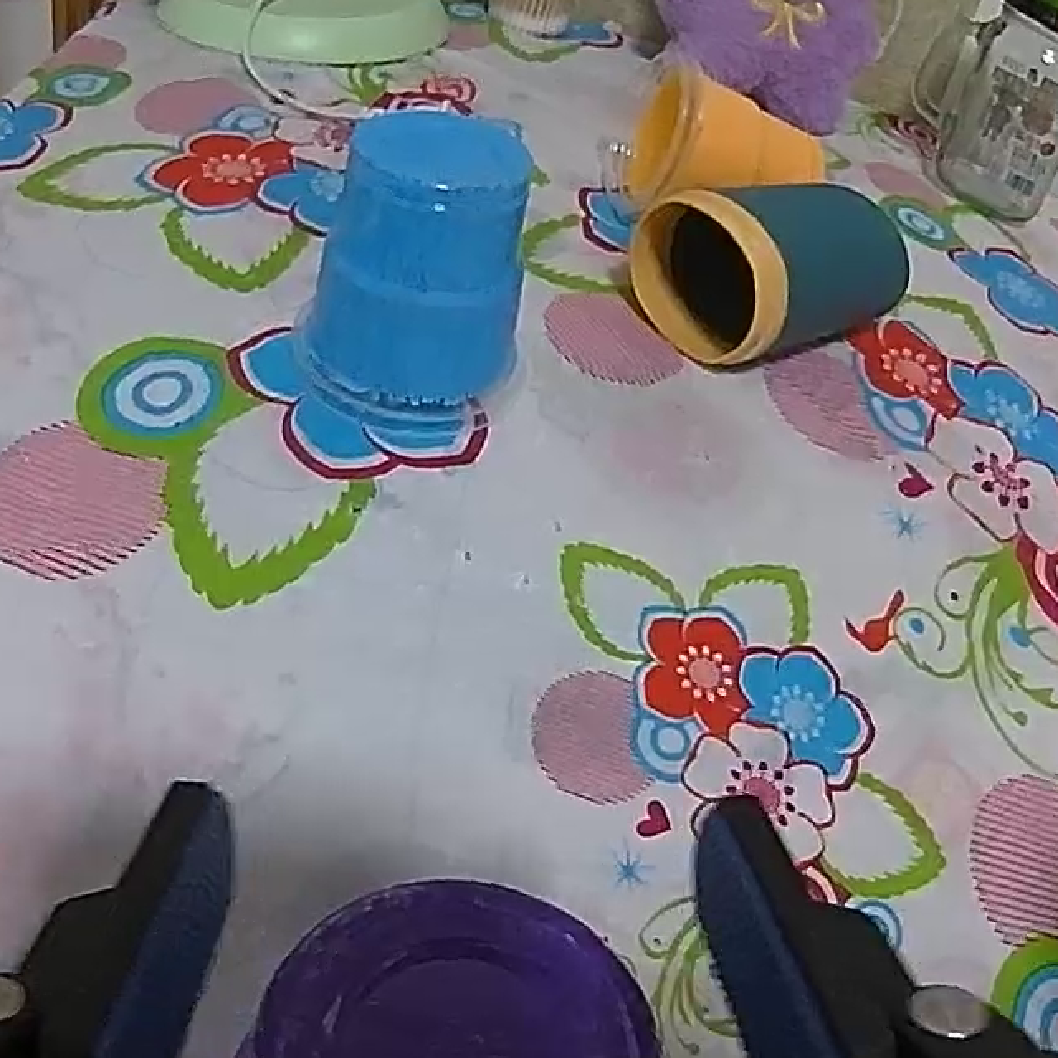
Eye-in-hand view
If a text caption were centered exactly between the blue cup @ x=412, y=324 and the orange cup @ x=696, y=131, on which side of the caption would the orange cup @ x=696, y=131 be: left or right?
Right
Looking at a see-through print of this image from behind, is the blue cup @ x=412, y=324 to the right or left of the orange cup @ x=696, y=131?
Right
